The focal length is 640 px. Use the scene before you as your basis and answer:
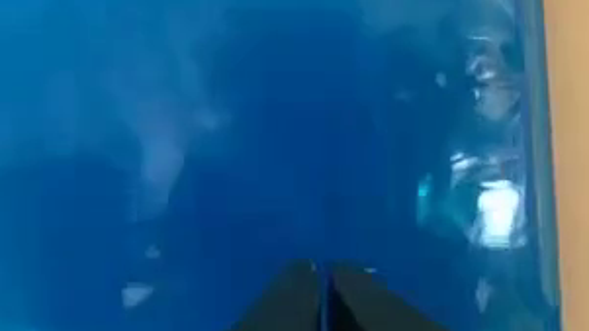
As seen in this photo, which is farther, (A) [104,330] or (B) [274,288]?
(A) [104,330]

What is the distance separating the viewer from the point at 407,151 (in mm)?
137

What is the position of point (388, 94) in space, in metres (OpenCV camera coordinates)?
(0.020, -0.015, 0.136)

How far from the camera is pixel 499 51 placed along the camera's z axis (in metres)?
0.137

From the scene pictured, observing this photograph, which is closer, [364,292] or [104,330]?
[364,292]

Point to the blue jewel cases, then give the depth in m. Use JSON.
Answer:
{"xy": [126, 94], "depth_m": 0.136}

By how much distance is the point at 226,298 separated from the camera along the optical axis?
14.2 cm

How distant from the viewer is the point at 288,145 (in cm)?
13.6

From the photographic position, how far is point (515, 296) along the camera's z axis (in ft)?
0.471

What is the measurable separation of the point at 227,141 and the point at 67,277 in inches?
1.94

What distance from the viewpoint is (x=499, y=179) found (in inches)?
5.51

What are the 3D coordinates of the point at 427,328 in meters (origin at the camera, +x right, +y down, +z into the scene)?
(0.016, 0.020, 0.079)

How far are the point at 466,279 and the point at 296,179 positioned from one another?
4.4cm

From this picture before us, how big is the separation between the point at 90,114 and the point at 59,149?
11mm

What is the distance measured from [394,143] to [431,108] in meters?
0.011

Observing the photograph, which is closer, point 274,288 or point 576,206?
point 274,288

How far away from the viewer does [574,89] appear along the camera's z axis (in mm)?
141

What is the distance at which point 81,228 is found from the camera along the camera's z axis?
14.1 centimetres
